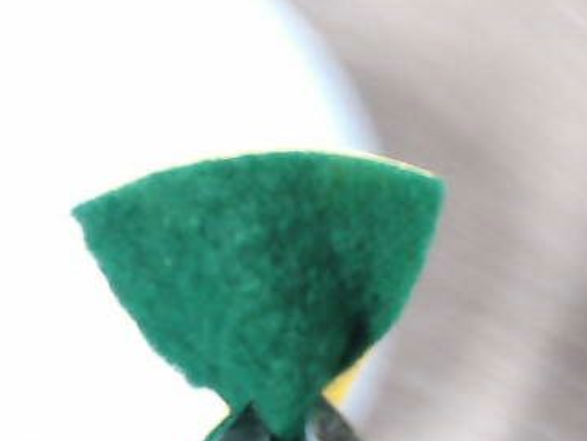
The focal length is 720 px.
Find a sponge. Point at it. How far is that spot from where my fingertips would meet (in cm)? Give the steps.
Where the fingertips would meet: pixel (287, 416), depth: about 13.4 cm
Sponge: pixel (266, 266), depth: about 12.5 cm
Forward = object depth - fingertip depth = 12.5 - 13.4 = -0.9 cm
Right of the fingertips: about -0.4 cm
Down from the fingertips: about -2.8 cm
Distance = sqrt(forward^2 + right^2 + down^2) = sqrt((-0.9)^2 + (-0.4)^2 + (-2.8)^2) = 3.0 cm
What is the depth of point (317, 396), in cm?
12.4
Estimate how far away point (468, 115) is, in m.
0.33
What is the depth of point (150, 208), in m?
0.13
